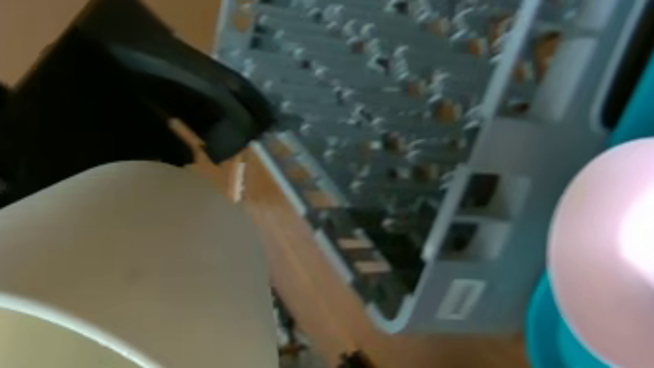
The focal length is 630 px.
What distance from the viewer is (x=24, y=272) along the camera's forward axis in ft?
0.223

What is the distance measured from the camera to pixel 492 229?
394 millimetres

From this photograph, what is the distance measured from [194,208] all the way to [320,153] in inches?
19.24

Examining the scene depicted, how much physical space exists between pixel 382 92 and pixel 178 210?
0.474m

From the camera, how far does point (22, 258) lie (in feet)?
0.234

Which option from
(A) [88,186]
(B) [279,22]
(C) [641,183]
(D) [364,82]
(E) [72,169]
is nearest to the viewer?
(A) [88,186]

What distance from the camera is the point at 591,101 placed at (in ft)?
1.212

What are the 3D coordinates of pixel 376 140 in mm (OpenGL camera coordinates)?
(43, 38, -570)

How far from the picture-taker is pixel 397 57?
55.4 centimetres

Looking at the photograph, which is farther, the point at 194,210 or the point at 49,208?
the point at 194,210

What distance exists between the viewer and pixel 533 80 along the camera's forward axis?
1.182 ft

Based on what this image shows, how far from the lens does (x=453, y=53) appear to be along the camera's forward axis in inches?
20.18

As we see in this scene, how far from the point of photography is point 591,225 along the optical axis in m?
0.368

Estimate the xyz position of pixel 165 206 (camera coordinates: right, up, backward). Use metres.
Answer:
(-0.031, -0.004, -0.118)

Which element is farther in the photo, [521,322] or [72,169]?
[521,322]

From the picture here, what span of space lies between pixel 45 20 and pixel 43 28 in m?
0.011

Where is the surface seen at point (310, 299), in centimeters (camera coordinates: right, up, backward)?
(-2.0, -13.4, -72.1)

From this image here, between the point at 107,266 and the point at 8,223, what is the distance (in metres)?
0.018

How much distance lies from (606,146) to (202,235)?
334 millimetres

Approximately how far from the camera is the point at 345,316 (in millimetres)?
656

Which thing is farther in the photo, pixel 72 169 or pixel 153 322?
pixel 72 169

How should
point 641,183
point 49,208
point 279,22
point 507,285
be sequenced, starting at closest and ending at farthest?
point 49,208, point 641,183, point 507,285, point 279,22

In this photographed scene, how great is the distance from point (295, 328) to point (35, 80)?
60.3cm
